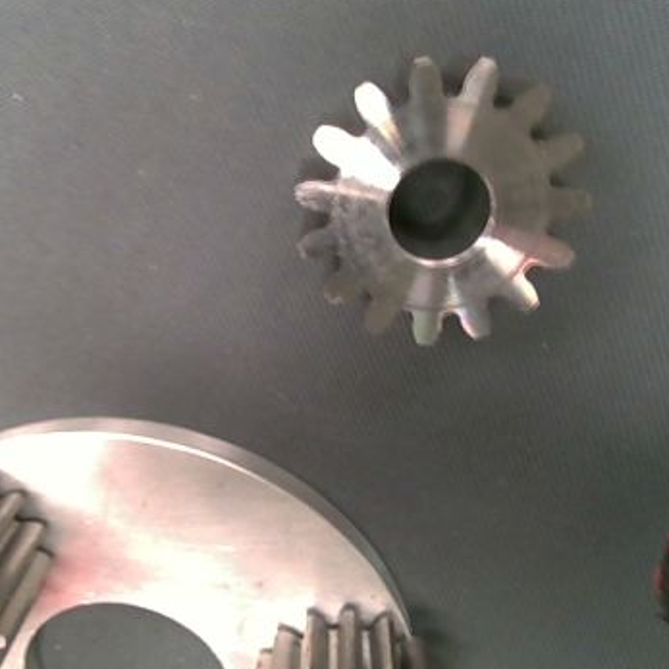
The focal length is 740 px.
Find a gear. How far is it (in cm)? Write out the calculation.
Position in the image: (444, 201)
Opposite edges: (428, 59), (454, 314)
Apparent size = √((454 − 428)² + (314 − 59)²) = 256 px
Real size ≈ 3.6 cm
Distance = focal length × real size ÷ apparent size = 740 × 3.6 ÷ 256 = 10.4 cm
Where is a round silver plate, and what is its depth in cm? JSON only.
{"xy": [174, 523], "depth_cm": 15.0}
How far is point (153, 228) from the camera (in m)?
0.135
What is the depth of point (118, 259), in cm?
13.8
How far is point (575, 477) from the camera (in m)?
0.146
